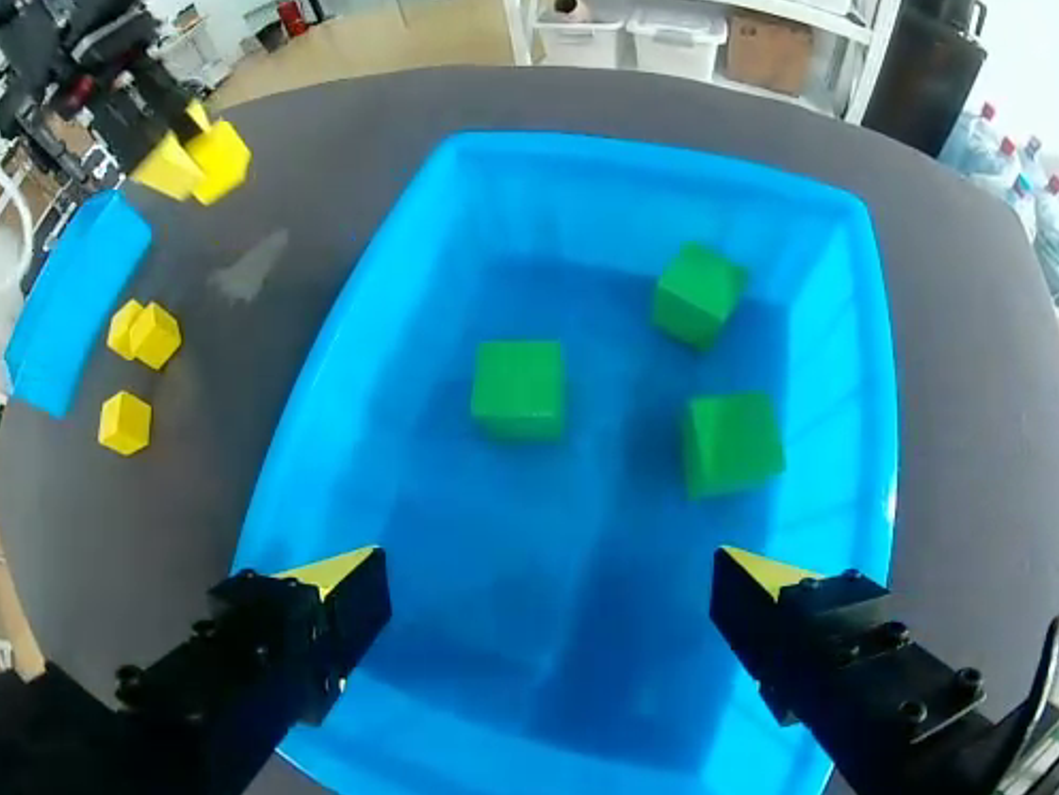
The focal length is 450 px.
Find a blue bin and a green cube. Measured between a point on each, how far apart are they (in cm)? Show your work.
Blue bin: at (548, 715), depth ≈ 13.7 cm
Green cube: at (520, 378), depth ≈ 15.4 cm
Difference across the image ≈ 12.5 cm
Depth difference = 15.4 − 13.7 = 1.7 cm
Distance = √(difference across the image² + depth difference²) = √(12.5² + 1.7²) = 12.6 cm
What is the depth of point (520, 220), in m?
0.189
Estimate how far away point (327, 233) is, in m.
0.248
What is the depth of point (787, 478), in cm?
15.9
